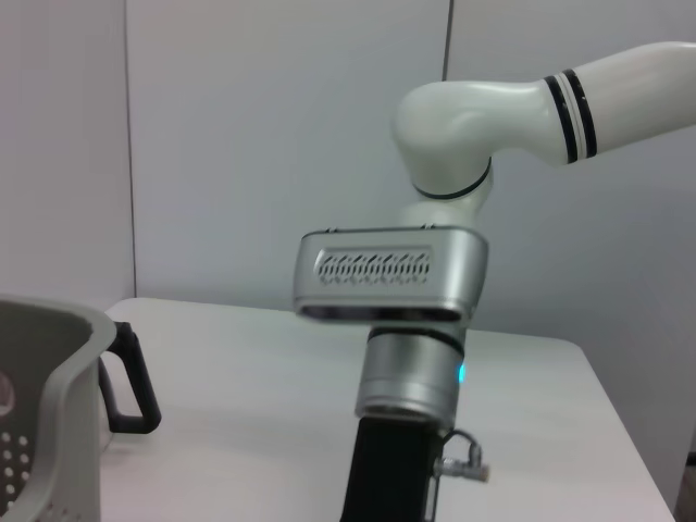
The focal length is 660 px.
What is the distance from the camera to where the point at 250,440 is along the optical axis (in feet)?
1.859

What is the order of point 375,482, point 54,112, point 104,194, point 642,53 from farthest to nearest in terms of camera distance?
point 104,194 > point 54,112 > point 642,53 > point 375,482

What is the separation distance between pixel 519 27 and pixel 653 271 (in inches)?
13.75

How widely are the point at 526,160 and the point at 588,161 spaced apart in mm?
75

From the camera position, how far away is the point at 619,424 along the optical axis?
63.8 centimetres

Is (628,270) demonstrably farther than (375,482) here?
Yes

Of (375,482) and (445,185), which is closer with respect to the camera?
(375,482)

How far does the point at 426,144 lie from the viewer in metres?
0.465

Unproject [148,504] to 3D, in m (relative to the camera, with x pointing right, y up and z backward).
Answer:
(-0.138, -0.172, -0.480)

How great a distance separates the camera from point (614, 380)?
0.897 m

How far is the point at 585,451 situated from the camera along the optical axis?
585 millimetres

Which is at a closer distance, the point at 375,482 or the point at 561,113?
the point at 375,482

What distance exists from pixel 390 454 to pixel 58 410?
193mm

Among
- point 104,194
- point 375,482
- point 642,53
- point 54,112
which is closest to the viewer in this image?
point 375,482

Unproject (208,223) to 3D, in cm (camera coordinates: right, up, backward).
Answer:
(-17.6, 5.5, -88.0)

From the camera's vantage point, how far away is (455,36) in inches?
31.64

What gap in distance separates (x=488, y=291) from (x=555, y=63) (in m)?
0.295

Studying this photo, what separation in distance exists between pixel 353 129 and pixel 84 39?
0.324 meters

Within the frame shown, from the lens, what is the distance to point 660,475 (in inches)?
36.81

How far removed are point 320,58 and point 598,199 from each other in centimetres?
38.7

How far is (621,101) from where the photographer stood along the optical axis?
17.66 inches

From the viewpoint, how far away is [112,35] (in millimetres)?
790

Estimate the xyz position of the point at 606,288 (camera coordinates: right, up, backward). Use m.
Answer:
(0.343, -0.031, -0.863)
